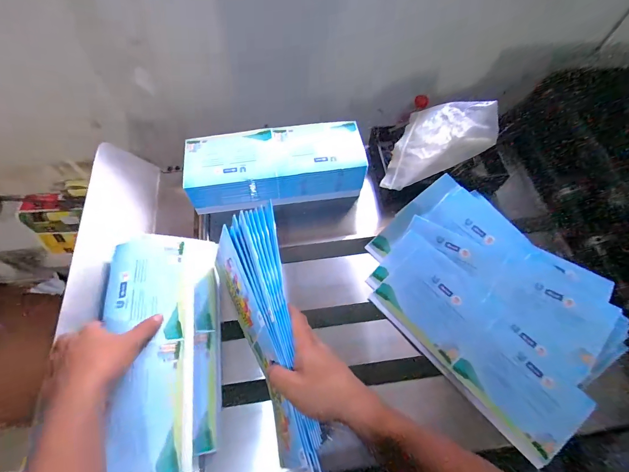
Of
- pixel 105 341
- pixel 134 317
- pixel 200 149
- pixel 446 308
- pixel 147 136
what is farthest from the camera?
pixel 147 136

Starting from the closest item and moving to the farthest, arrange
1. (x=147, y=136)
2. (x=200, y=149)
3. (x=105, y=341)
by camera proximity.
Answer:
(x=105, y=341), (x=200, y=149), (x=147, y=136)

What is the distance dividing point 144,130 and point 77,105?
136mm

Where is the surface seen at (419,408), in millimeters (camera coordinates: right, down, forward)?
(159, 261, 492)

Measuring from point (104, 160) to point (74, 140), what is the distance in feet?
1.006

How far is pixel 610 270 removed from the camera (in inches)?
20.96

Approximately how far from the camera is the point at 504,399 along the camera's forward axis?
0.449 meters

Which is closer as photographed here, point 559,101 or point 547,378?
point 547,378

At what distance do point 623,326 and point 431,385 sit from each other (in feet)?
0.959

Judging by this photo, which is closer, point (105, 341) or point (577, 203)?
point (105, 341)

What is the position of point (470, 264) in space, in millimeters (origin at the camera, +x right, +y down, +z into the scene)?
(251, 46, 524)

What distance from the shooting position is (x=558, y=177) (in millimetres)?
564

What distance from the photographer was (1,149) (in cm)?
83.4

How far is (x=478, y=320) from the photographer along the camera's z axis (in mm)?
492

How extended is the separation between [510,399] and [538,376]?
5.2 centimetres

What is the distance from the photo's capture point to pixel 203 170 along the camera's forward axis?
54.9cm

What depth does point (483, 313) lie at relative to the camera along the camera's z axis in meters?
0.493

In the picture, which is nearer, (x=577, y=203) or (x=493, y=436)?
(x=493, y=436)

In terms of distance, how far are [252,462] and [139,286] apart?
49.3cm

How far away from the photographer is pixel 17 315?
3.545 feet

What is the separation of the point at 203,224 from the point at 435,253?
0.415m

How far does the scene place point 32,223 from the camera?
96.1 cm

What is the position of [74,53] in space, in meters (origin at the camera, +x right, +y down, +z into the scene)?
(-0.477, -0.363, 0.647)
